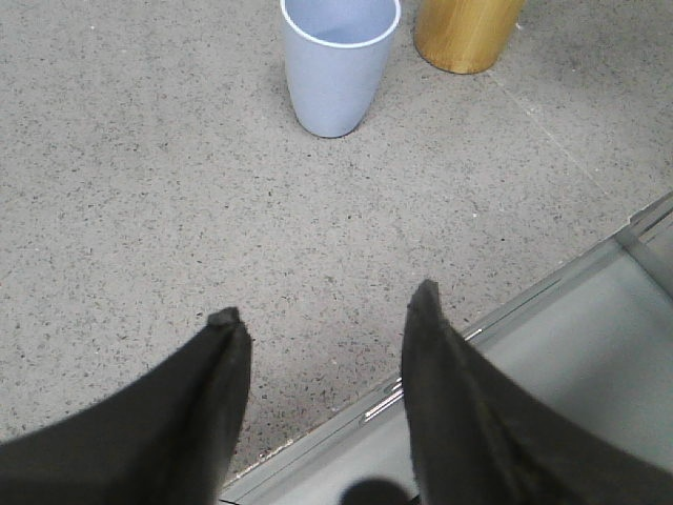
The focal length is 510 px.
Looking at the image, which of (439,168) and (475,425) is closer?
(475,425)

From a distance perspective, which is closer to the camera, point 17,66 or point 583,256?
point 583,256

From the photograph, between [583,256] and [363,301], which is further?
[583,256]

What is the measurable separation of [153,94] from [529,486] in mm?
423

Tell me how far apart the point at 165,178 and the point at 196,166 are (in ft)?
0.078

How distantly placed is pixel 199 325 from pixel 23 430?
110mm

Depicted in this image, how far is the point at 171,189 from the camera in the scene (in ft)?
1.249

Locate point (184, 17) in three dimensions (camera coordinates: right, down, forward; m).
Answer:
(-0.139, -0.192, 0.471)

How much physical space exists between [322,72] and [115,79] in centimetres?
19.6

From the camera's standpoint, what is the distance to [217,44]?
45.7 cm

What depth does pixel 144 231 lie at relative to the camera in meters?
0.362

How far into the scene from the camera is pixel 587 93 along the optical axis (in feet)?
1.532

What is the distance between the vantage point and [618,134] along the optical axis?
1.460 feet

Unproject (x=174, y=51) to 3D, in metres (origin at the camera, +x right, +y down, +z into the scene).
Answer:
(-0.141, -0.154, 0.449)

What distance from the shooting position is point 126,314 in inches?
13.11

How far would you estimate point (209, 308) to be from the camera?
1.114 feet

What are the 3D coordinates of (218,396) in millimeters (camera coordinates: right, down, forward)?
(-21, 30, 93)

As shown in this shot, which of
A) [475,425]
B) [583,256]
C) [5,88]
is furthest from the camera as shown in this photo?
[5,88]

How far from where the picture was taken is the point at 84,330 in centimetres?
32.5

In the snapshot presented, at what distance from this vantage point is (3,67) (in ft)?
1.389

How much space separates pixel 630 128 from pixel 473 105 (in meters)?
0.137

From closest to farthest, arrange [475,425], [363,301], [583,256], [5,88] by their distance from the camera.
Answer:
[475,425], [363,301], [583,256], [5,88]

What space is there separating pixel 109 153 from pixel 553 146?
355mm
